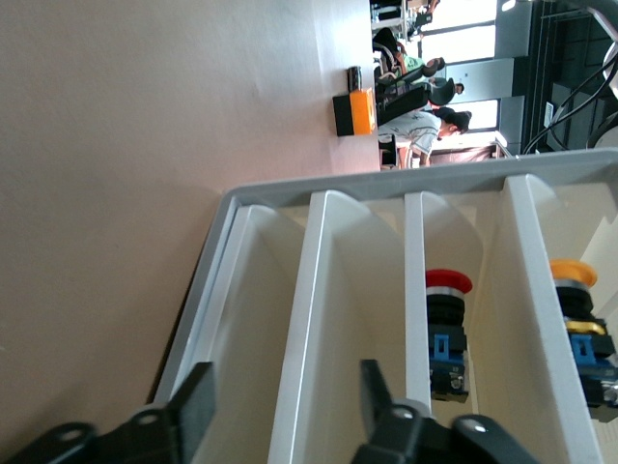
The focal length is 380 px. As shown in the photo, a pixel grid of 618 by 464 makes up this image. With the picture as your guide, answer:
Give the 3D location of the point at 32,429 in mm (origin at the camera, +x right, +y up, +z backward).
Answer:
(-117, -81, -156)

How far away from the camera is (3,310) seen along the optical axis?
146mm

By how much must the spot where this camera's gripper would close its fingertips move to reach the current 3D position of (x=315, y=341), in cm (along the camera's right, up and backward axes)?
(1.2, -0.4, -6.9)

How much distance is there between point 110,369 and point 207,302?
0.07 m

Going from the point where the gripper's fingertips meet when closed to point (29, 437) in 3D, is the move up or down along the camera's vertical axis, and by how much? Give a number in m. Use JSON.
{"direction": "down", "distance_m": 0.021}

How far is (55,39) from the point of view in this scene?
169mm

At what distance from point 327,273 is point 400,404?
0.523 feet

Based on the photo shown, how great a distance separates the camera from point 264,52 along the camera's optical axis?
0.40m

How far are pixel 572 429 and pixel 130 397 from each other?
0.720ft

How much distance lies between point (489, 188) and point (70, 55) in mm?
259

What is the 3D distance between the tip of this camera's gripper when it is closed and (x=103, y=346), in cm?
10.1

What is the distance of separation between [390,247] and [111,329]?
0.21 m

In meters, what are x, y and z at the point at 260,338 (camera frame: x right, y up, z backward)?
(-0.040, -0.079, -0.288)

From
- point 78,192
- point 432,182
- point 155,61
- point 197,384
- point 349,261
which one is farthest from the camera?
point 349,261

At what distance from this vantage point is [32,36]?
0.524ft

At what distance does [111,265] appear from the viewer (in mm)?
198

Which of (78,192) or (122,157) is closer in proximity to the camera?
(78,192)

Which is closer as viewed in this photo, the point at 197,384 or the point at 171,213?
the point at 197,384

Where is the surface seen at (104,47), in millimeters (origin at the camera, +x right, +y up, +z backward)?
(-109, 99, -196)

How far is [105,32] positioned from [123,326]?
0.16m

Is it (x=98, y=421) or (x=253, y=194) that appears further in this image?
(x=253, y=194)

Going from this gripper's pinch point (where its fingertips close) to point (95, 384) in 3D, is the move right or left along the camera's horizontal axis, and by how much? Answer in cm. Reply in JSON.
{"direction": "left", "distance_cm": 9.8}

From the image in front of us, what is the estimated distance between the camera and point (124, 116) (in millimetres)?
208

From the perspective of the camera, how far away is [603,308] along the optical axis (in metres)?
0.22

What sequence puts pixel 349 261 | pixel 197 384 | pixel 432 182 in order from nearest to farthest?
1. pixel 197 384
2. pixel 432 182
3. pixel 349 261

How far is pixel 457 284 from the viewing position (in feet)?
0.80

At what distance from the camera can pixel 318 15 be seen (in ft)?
2.02
